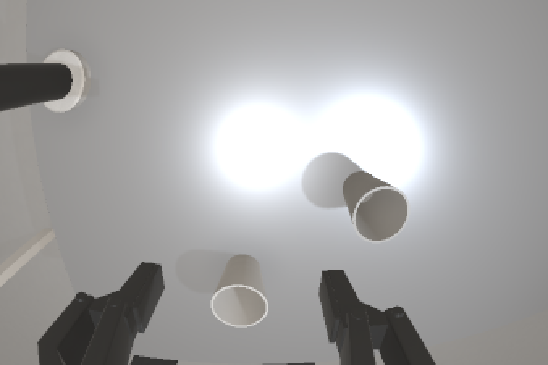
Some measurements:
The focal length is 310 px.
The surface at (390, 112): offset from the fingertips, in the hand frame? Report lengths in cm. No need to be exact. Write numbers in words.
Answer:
Eighteen centimetres to the right / five centimetres up / twenty-eight centimetres forward
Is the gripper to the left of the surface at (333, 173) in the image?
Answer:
Yep
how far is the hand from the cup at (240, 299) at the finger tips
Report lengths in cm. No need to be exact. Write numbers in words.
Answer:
Thirty-two centimetres
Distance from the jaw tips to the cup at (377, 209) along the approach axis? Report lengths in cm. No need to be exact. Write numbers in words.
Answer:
Twenty-five centimetres
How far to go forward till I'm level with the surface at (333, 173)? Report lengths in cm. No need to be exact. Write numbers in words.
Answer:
Twenty-eight centimetres
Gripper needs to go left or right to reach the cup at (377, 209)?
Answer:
Right
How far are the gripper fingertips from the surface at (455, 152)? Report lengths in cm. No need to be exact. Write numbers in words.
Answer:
Forty-one centimetres
